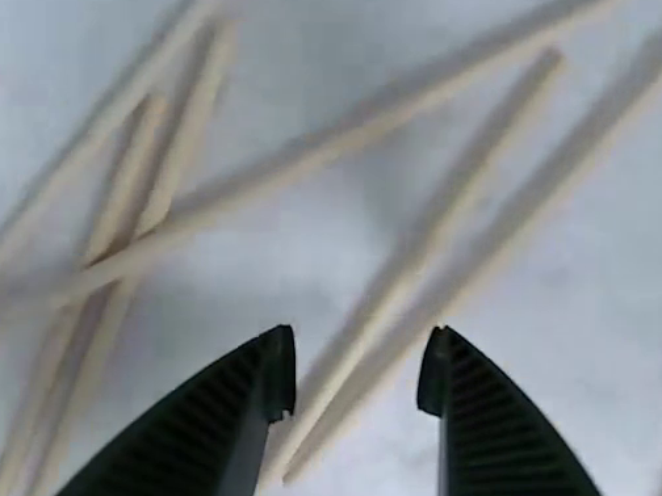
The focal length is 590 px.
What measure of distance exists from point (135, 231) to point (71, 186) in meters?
0.020

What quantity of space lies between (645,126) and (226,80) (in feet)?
0.341

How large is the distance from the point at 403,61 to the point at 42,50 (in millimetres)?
89

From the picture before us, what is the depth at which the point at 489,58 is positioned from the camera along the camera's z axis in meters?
0.148

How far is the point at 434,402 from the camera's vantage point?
11.6 centimetres

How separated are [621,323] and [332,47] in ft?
0.338

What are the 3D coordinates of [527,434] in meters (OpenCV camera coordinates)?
(0.032, 0.030, 0.096)

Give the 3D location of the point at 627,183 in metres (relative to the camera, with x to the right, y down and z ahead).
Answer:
(0.074, -0.016, 0.153)

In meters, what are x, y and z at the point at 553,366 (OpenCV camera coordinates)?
(0.059, 0.032, 0.161)

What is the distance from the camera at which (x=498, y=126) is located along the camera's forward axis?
151mm

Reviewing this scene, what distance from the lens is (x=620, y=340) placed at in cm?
16.0

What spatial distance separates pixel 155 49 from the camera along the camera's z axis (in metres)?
0.147

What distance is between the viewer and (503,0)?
0.146 m

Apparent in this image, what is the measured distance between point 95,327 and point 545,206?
12.3 centimetres

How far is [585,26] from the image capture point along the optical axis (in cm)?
14.7

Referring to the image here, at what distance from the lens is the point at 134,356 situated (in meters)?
0.160

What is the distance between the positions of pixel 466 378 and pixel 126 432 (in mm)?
62

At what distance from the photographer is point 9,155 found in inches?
5.97
